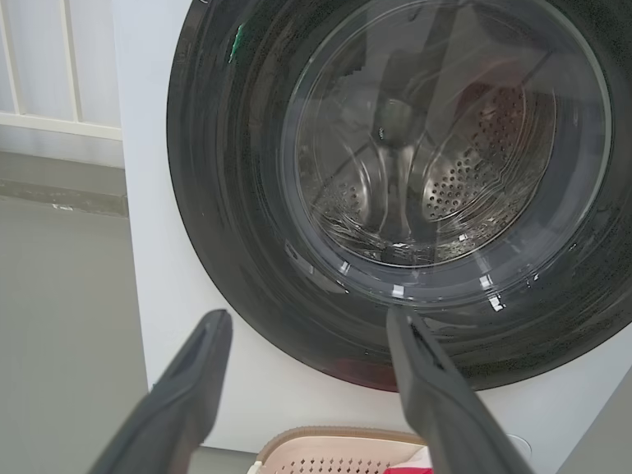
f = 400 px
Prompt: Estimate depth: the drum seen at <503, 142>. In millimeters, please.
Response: around 365 millimeters

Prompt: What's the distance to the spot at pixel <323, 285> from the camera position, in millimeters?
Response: around 402 millimeters

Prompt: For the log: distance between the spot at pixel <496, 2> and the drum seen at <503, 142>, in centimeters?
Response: around 11.6 centimeters

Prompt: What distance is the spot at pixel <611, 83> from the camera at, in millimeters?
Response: around 303 millimeters

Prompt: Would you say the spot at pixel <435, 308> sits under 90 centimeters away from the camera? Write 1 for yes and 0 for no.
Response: 1

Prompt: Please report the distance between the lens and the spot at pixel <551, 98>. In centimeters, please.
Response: around 33.7 centimeters

